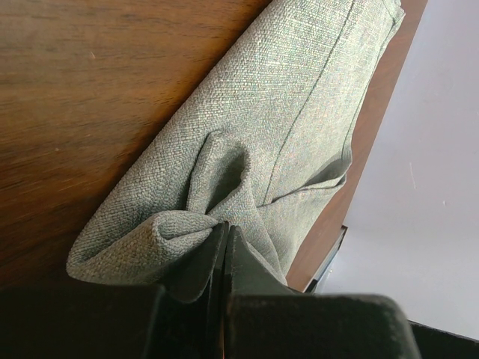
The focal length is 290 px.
Do you know how far the fingertips are from the cloth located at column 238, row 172? No need to be exact. Reply in plain English.
The distance separating the cloth from the fingertips is 3 cm.
